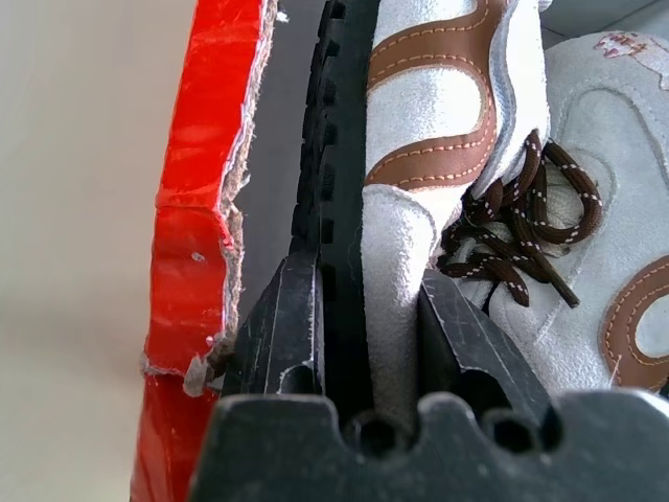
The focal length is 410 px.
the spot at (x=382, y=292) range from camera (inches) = 3.2
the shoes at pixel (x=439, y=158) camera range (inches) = 3.3
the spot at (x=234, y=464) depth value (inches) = 2.0
